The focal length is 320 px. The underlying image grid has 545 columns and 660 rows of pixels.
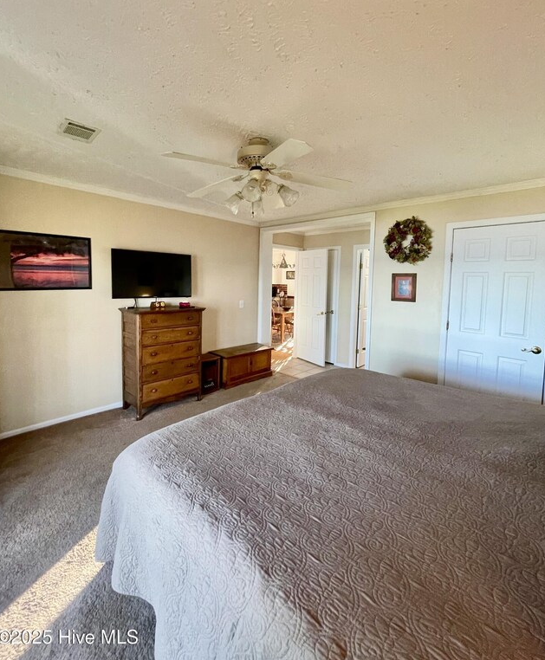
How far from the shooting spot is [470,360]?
321cm

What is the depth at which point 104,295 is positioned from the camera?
137 inches

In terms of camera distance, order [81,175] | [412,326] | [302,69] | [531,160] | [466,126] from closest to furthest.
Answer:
[302,69] → [466,126] → [531,160] → [81,175] → [412,326]

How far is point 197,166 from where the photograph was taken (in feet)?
8.47

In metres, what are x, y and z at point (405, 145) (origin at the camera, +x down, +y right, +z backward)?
(-1.25, 0.90, -2.18)

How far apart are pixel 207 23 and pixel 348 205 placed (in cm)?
290

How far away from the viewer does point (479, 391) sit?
126 inches

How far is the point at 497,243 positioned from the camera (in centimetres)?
299

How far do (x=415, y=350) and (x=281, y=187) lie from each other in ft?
8.05

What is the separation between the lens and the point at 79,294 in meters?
3.31

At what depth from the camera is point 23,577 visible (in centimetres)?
158

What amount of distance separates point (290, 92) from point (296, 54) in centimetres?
26

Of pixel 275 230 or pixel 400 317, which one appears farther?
pixel 275 230

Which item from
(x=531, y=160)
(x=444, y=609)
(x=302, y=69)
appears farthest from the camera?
(x=531, y=160)

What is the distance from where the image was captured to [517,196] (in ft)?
9.50

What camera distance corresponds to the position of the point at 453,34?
1.22 metres

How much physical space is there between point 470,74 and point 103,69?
1658 mm

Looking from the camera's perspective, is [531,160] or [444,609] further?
[531,160]

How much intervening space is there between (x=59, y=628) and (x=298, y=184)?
10.7 ft

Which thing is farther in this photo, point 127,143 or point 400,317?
point 400,317

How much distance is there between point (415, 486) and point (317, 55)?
1.76 m

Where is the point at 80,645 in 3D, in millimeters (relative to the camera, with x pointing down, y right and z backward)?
(1286, -783, -1298)

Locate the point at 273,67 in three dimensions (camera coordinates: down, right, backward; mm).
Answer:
(-1154, 4, -1416)
